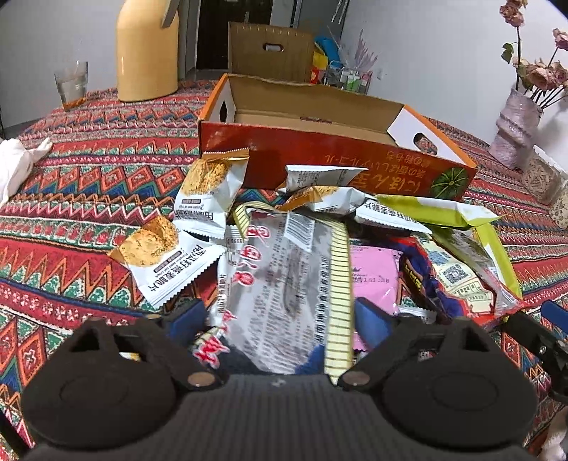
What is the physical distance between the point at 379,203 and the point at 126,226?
21.4cm

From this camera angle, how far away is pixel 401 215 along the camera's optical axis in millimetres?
196

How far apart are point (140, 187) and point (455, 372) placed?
0.28 m

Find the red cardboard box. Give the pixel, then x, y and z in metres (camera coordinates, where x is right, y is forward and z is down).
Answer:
[296,146], at (0.015, 0.228, -0.081)

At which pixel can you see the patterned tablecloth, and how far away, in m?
(88, 170), 0.256 m

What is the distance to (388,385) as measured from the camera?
54 mm

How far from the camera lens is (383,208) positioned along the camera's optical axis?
0.651 ft

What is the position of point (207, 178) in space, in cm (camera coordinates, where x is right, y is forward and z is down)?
(-5.5, 19.4, -4.5)

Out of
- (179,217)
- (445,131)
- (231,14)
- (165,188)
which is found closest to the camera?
(179,217)

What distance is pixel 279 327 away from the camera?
0.12 meters

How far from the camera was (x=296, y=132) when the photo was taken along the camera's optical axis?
21.6 cm

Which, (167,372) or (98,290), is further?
(98,290)

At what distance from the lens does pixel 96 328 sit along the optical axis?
0.07 meters

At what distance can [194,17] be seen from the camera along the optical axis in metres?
2.97

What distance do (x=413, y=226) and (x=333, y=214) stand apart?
6.5 cm

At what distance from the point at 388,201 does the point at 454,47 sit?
128.7cm

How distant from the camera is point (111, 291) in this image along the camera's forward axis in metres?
0.16

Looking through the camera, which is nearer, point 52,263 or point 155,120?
point 52,263

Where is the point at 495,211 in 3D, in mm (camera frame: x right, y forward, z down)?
(355, 330, -42)
